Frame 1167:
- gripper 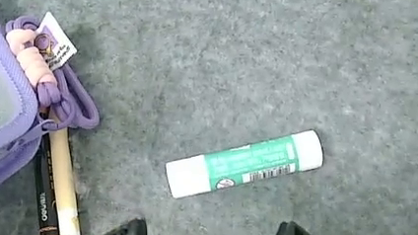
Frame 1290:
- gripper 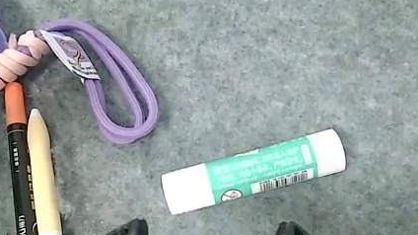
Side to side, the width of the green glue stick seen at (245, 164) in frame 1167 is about 0.02 m.
